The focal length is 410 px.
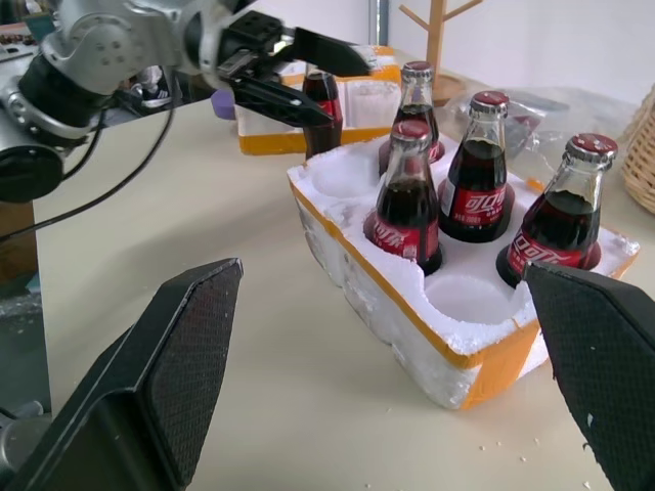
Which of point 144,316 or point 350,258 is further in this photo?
point 350,258

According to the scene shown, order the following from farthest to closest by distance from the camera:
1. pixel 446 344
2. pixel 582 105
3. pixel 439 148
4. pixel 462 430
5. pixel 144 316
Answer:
pixel 582 105, pixel 439 148, pixel 462 430, pixel 446 344, pixel 144 316

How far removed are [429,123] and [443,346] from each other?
0.226m

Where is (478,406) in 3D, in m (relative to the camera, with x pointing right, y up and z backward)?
(0.116, -0.123, -0.308)

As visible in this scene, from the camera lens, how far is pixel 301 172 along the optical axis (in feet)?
1.226

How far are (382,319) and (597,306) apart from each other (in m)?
0.257

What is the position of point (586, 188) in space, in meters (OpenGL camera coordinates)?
(0.162, 0.036, -0.251)

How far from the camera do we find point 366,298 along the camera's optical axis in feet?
1.102

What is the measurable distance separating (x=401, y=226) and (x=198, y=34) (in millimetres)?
207

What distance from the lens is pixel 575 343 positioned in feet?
0.265

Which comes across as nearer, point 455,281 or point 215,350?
point 215,350

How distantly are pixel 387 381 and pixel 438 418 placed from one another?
1.89 inches

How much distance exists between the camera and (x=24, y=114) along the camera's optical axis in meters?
0.308

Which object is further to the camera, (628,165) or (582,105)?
(582,105)

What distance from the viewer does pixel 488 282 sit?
0.307 meters

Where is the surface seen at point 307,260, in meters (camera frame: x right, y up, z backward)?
(-0.020, -0.016, -0.444)

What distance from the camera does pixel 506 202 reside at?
338 mm

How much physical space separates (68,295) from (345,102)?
421 millimetres

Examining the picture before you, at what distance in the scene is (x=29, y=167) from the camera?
12.54 inches

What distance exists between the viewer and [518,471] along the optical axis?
0.892ft

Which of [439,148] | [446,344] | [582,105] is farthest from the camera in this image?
[582,105]

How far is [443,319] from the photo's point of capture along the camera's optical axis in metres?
0.254

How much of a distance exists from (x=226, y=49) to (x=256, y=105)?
4.6cm
